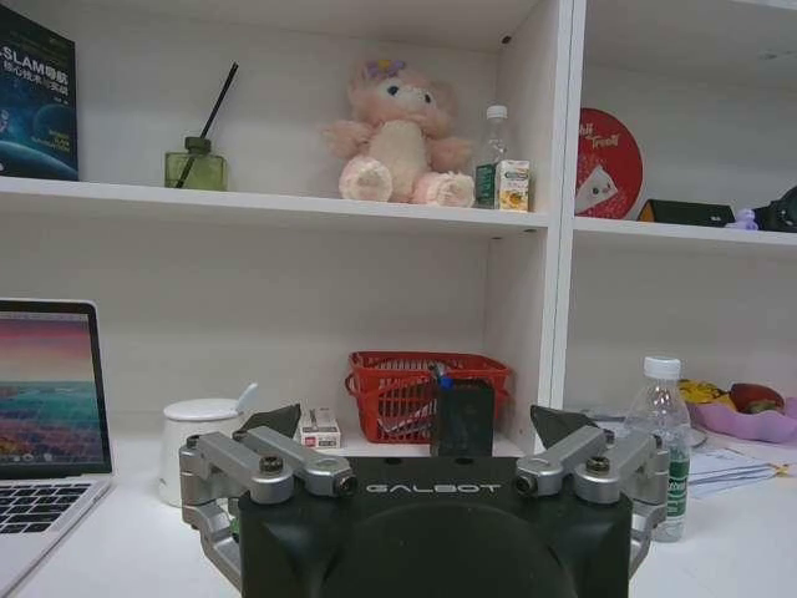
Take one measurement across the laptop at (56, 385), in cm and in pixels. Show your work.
Physical size: about 21.7 cm
Endpoints: (56, 300), (56, 543)
Size in the image = 543 - 300 = 243 px
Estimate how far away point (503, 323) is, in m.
0.813
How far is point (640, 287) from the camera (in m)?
0.949
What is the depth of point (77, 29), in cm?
77.4
